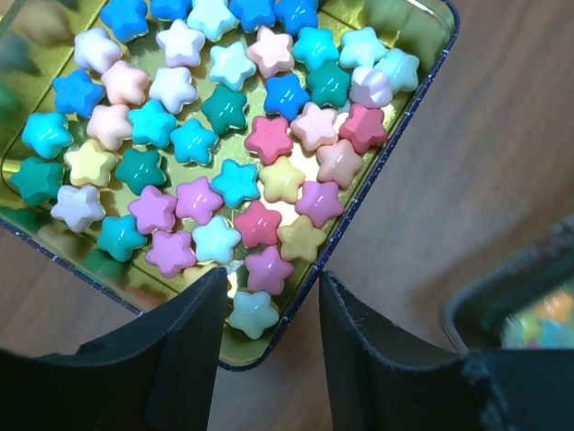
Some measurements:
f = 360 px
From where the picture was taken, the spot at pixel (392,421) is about 2.2 inches away.
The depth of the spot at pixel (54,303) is 7.5 inches.
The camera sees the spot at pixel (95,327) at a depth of 7.4 inches.
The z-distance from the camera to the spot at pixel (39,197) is 7.0 inches.
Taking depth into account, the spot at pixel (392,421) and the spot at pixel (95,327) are 7.1 inches apart.
